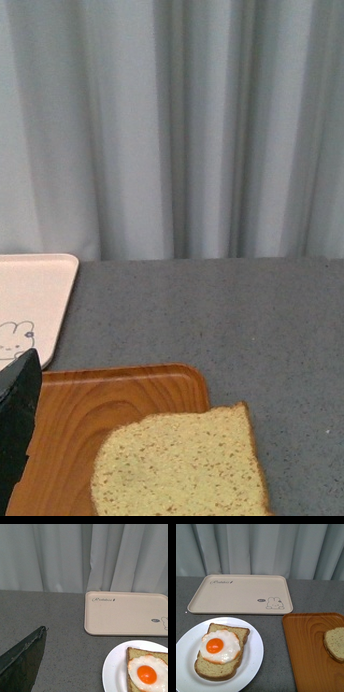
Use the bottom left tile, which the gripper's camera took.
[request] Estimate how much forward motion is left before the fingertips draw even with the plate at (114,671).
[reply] 14.7 centimetres.
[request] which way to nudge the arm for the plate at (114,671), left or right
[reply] Right.
